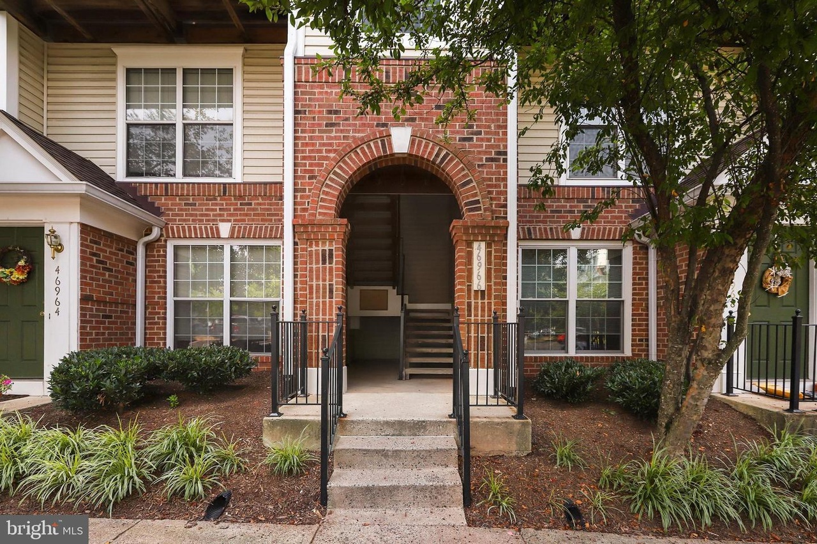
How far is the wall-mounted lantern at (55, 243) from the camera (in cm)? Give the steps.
Edges: (49, 228), (58, 253)
True span ~ 33.4 cm
Apparent span = sqrt((58 - 49)**2 + (253 - 228)**2) = 27 px
Focal length ~ 430 px
Distance = focal length * true span / apparent span = 430 * 33.4 / 27 = 531.9 cm
